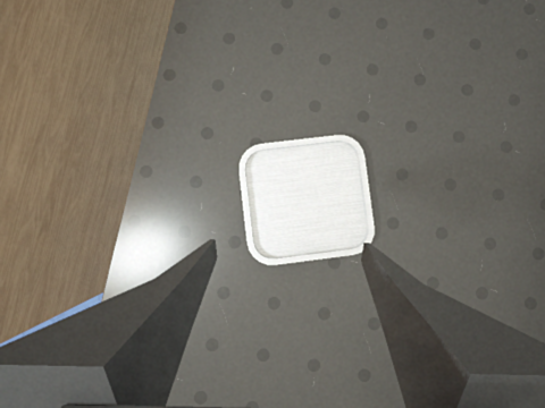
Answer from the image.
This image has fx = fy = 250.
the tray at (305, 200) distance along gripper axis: 13.8 centimeters
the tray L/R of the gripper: Right
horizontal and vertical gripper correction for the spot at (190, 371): 10.9 centimeters to the left / 19.9 centimeters down
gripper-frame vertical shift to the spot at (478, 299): 13.4 centimeters down
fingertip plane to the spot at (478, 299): 10.1 centimeters
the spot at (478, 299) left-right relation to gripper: Right
